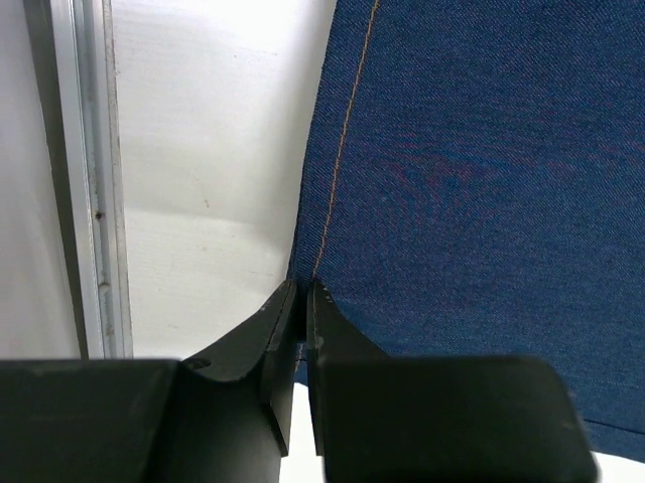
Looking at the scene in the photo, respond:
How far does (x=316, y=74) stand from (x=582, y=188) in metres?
0.119

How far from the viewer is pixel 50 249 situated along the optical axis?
225mm

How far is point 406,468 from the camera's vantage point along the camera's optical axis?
2.8cm

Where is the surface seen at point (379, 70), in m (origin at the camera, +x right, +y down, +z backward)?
(0.024, -0.066, -0.146)

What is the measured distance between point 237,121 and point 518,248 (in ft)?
0.437

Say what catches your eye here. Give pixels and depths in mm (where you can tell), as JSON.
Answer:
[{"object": "metal rail", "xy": [96, 181]}, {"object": "denim", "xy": [484, 201], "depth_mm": 165}]

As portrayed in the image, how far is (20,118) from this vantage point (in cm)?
18.9

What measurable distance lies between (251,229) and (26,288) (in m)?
0.135

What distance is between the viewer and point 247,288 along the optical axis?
0.191 metres

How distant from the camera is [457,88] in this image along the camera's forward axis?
0.146 m

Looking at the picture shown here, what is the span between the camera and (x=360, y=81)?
14.8 cm

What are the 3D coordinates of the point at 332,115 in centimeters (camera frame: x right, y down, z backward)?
(0.7, -5.2, -15.3)

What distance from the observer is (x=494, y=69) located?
143 millimetres

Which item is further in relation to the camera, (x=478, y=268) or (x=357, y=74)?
(x=478, y=268)

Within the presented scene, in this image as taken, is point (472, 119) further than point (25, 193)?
No

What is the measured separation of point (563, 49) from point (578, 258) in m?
0.089

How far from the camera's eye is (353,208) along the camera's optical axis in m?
0.168
